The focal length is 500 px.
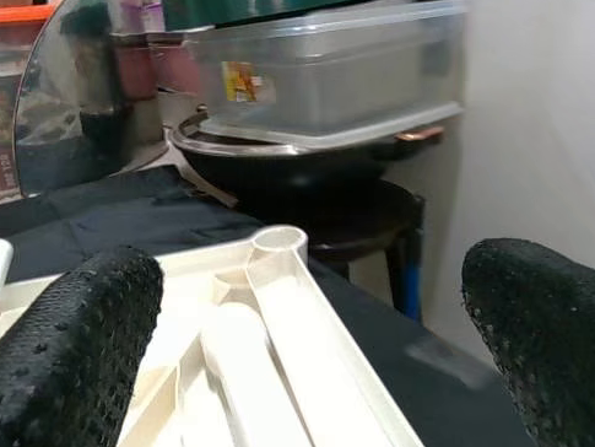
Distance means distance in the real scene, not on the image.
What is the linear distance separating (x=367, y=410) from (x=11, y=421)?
8.82 inches

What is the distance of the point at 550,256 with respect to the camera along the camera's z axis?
87 millimetres

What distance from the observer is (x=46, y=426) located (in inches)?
2.29

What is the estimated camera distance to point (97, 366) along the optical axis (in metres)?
0.070

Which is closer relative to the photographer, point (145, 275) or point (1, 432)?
point (1, 432)

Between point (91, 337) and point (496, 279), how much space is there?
7.0 centimetres

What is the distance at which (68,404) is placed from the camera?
0.062m

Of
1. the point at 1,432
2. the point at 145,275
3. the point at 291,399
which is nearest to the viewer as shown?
the point at 1,432

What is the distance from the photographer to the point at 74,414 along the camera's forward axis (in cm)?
6.4

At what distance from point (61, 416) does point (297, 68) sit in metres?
0.575

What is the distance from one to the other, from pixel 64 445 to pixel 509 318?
7.2 cm

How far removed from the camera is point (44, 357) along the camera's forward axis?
0.062 metres

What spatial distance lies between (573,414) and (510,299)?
21 millimetres

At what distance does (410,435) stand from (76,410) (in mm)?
205

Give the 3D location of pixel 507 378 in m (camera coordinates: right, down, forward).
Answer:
(0.037, 0.027, 0.090)

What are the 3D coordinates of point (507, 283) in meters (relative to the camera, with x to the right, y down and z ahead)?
(0.037, 0.011, 0.090)

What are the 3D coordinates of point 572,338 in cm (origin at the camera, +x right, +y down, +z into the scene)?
(3.9, 1.6, 7.3)

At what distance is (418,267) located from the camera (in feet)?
2.286

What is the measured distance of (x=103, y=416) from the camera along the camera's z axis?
0.072 m

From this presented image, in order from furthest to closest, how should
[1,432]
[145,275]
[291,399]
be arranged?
[291,399] > [145,275] > [1,432]

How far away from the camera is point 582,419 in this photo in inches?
2.83
